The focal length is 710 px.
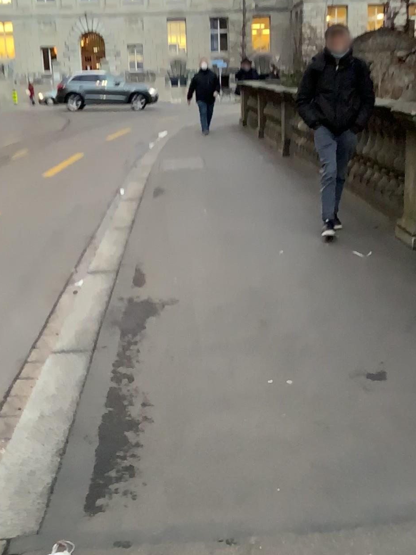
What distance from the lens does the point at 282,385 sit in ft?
10.9

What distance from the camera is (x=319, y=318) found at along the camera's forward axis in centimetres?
406

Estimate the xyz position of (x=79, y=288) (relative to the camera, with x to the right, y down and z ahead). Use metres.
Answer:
(-0.90, 0.08, 4.95)

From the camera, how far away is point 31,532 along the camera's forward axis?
2408mm

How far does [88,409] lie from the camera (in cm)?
323

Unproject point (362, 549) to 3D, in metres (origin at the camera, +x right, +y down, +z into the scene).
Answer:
(0.48, 0.84, 2.24)

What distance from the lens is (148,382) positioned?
3439mm

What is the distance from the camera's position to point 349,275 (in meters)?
4.69

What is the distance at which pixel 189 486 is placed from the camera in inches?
103

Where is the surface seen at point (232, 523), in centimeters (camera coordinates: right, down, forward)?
(8, 82, 240)

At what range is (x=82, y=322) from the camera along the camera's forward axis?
4315 millimetres

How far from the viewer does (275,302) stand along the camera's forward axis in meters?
4.33

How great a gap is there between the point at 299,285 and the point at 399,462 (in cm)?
202
